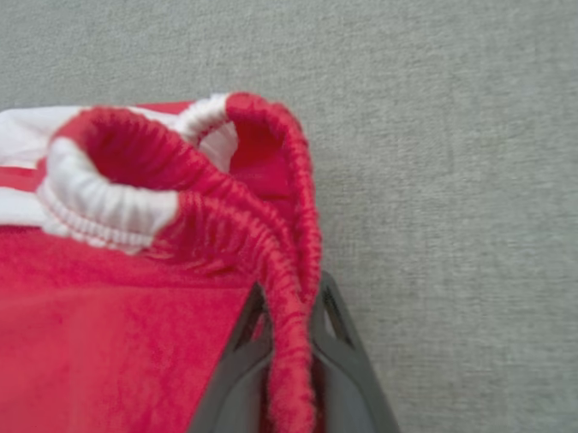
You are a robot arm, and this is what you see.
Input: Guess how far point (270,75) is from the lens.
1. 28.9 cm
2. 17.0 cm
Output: 2
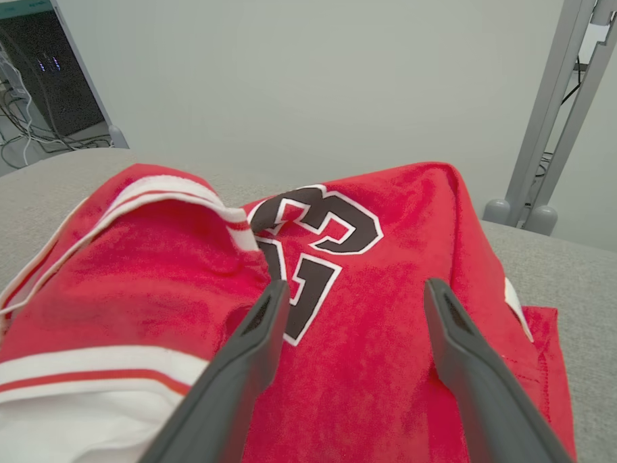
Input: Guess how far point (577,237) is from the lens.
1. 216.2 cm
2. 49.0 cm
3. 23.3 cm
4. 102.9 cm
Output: 2
